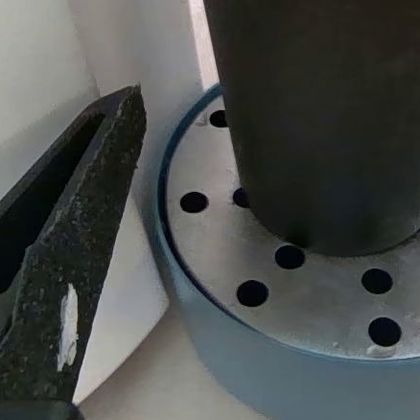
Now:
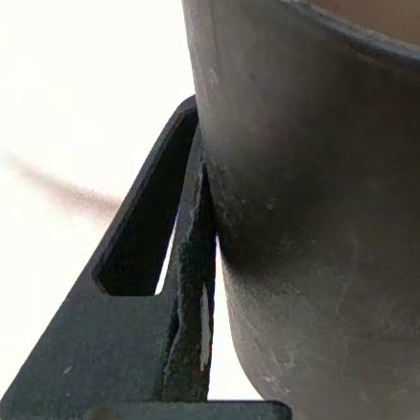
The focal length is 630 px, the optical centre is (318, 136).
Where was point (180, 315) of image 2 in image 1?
on the gripper
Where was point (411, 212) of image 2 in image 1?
on the gripper
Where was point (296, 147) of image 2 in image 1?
on the gripper
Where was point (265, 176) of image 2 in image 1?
on the gripper
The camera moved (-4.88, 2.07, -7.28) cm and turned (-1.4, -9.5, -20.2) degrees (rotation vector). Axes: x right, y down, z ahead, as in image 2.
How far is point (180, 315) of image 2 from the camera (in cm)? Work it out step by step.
Same point in image 1: it moves with the camera, so can't triangulate
Depth by eye: about 11.2 cm
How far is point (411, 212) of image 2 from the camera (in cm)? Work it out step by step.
Same point in image 1: it moves with the camera, so can't triangulate
Depth by eye: about 8.9 cm
